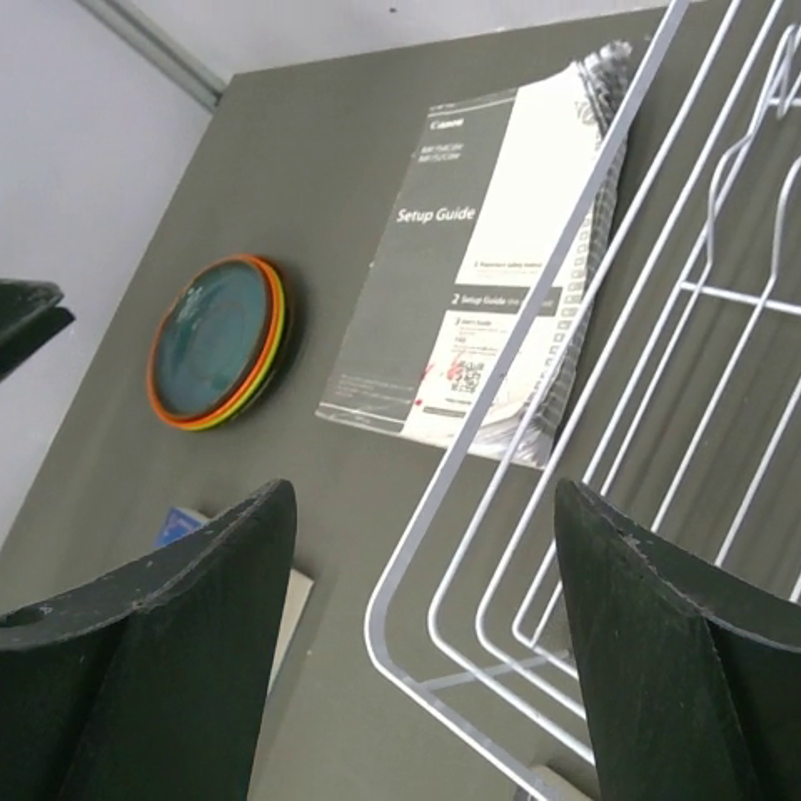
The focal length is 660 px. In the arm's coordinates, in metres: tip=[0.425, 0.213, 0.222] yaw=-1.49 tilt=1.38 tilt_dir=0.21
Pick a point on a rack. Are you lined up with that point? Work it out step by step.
Rack: at (771, 362)
Spot straight below the gripper: (660, 615)
Error right in the image ≈ 0.071 m
Error up in the image ≈ 0.110 m
Image right, in the arm's axes = (cos(yaw), sin(yaw)) = (cos(-1.49), sin(-1.49)) = (0.081, -0.997)
Image up, in the arm's axes = (-sin(yaw), cos(yaw)) = (0.997, 0.081)
Move = error right · image right + error up · image up = 0.071 · (0.081, -0.997) + 0.110 · (0.997, 0.081) = (0.115, -0.062) m
New position = tip + move = (0.425, 0.213) + (0.115, -0.062) = (0.540, 0.151) m
Distance to move = √(0.115² + (-0.062)²) = 0.131 m
Lined up (within 0.02 m)? 0.131 ≥ 0.02, so no
